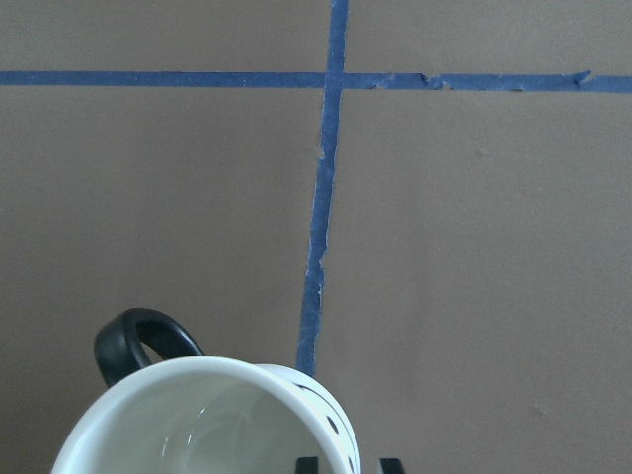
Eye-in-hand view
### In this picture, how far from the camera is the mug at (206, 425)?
Roughly 18.8 cm from the viewpoint.

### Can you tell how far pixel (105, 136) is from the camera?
It's about 26.8 cm away.

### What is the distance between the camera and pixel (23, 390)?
Somewhere near 24.0 cm.

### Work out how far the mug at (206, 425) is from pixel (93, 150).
Around 17.3 cm.

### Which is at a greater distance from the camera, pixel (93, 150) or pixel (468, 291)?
I think pixel (93, 150).

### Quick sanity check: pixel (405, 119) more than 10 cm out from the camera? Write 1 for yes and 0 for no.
1

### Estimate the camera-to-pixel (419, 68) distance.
About 25.3 cm.

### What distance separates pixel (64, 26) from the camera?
The depth is 29.1 cm.

